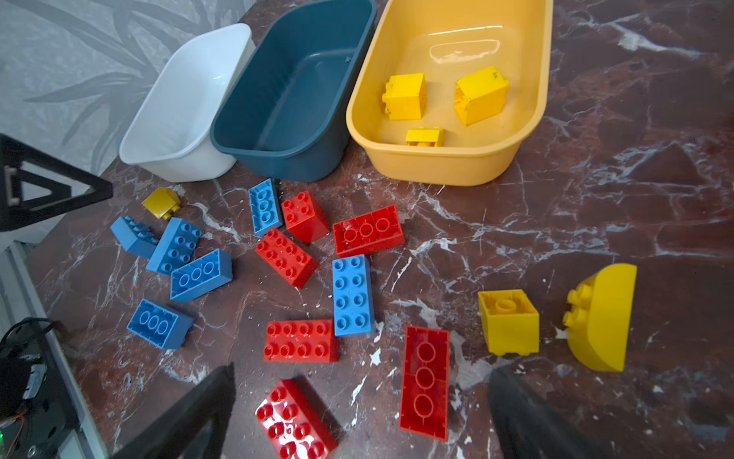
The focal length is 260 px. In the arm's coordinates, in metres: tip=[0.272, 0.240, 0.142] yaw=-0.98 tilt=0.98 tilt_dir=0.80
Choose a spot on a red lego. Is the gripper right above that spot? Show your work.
Red lego: pixel (424, 397)
Where the gripper would land: (400, 377)
Gap right in the image ≈ 0.016 m
Gap up in the image ≈ -0.012 m
Image right, in the arm's axes = (cos(yaw), sin(yaw)) = (cos(-0.98), sin(-0.98)) = (0.557, -0.830)
Image up, in the arm's axes = (-sin(yaw), cos(yaw)) = (0.830, 0.557)
Move = gap right · image right + gap up · image up = 0.016 · (0.557, -0.830) + (-0.012) · (0.830, 0.557) = (-0.001, -0.020) m
Goal = tip + move = (0.272, 0.240) + (-0.001, -0.020) = (0.271, 0.220) m
Distance to move = √((-0.001)² + (-0.020)²) = 0.02002 m
Lined up (within 0.02 m)? 0.02002 ≥ 0.02, so no
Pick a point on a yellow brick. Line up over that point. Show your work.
Yellow brick: pixel (483, 88)
Where the gripper would land: (400, 377)
Gap right in the image ≈ 0.104 m
Gap up in the image ≈ 0.232 m
Image right, in the arm's axes = (cos(yaw), sin(yaw)) = (cos(-0.98), sin(-0.98)) = (0.557, -0.830)
Image up, in the arm's axes = (-sin(yaw), cos(yaw)) = (0.830, 0.557)
Move = gap right · image right + gap up · image up = 0.104 · (0.557, -0.830) + 0.232 · (0.830, 0.557) = (0.250, 0.043) m
Goal = tip + move = (0.272, 0.240) + (0.250, 0.043) = (0.522, 0.283) m
Distance to move = √(0.250² + 0.043²) = 0.254 m
Lined up to begin with (within 0.02 m)? 0.254 ≥ 0.02, so no
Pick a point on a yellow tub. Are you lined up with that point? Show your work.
Yellow tub: pixel (442, 39)
Where the gripper would land: (400, 377)
Gap right in the image ≈ 0.086 m
Gap up in the image ≈ 0.366 m
Image right, in the arm's axes = (cos(yaw), sin(yaw)) = (cos(-0.98), sin(-0.98)) = (0.557, -0.830)
Image up, in the arm's axes = (-sin(yaw), cos(yaw)) = (0.830, 0.557)
Move = gap right · image right + gap up · image up = 0.086 · (0.557, -0.830) + 0.366 · (0.830, 0.557) = (0.352, 0.132) m
Goal = tip + move = (0.272, 0.240) + (0.352, 0.132) = (0.624, 0.372) m
Distance to move = √(0.352² + 0.132²) = 0.376 m
Lined up (within 0.02 m)? 0.376 ≥ 0.02, so no
